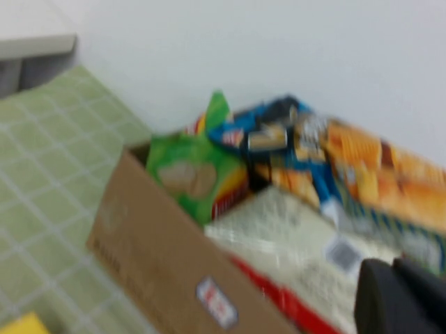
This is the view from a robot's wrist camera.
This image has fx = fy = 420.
### Which one is deeper in the image, pixel <94, 78> or the chip bag at <347, 167>?
pixel <94, 78>

### I'd like the distance from the camera to pixel <200, 292>.
roughly 35.1 centimetres

### I'd like to know the distance between the chip bag at <347, 167> and pixel <200, 292>.
roughly 16.7 centimetres

### Using depth, how far is pixel <329, 177> from pixel <94, 78>?
roughly 33.2 centimetres

### Tell me the distance from the viewpoint to pixel <329, 177>.
roughly 37.3 centimetres

### What depth does the camera see pixel <128, 266> at?
roughly 38.9 centimetres

### Under 17 centimetres from the camera, pixel <217, 232>?
no

### What distance separates pixel <84, 314> from the camera?
roughly 35.6 centimetres

